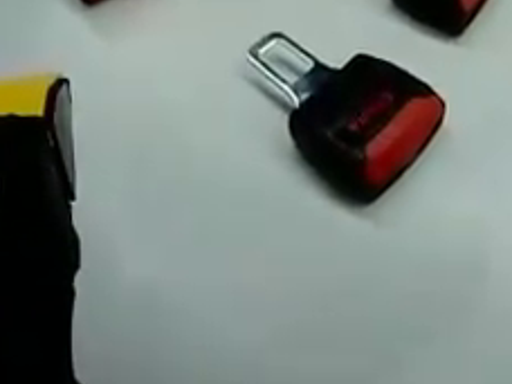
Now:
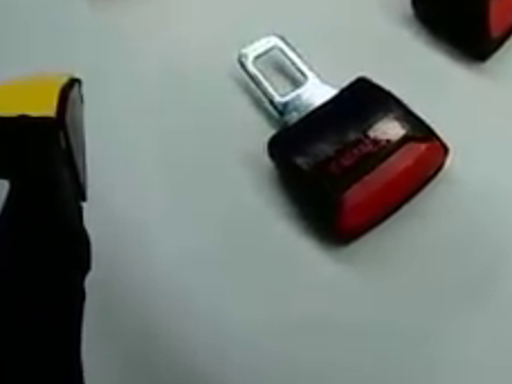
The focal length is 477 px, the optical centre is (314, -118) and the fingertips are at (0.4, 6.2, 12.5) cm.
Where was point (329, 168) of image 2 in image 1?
[350, 129]
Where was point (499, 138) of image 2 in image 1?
[484, 91]
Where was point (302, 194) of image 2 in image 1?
[321, 161]
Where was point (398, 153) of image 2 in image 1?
[406, 109]
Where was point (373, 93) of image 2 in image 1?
[374, 65]
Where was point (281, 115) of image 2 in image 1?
[292, 98]
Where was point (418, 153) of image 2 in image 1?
[423, 107]
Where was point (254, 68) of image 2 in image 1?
[261, 62]
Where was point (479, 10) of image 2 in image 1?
out of view
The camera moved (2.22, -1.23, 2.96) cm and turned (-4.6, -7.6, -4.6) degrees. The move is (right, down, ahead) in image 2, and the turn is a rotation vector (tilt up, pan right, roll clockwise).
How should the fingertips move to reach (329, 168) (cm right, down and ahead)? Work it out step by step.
In image 1: (350, 129)
Lens distortion: too large to triangulate
Estimated depth ≈ 13.4 cm
Right of the camera ≈ 0.5 cm
Down from the camera ≈ 9.3 cm
Offset = (right, down, depth) − fingertips = (0.5, 9.3, 13.4) − (0.4, 6.2, 12.5) = (0.1, 3.1, 0.9) cm
If I closed now, would that point be between the fingertips? no
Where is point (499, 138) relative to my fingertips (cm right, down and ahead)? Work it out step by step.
In image 1: (484, 91)
Lens distortion: too large to triangulate
Estimated depth ≈ 15.5 cm
Right of the camera ≈ 7.2 cm
Down from the camera ≈ 9.9 cm
Offset = (right, down, depth) − fingertips = (7.2, 9.9, 15.5) − (0.4, 6.2, 12.5) = (6.8, 3.7, 3.0) cm
If I closed now, would that point be between the fingertips? no
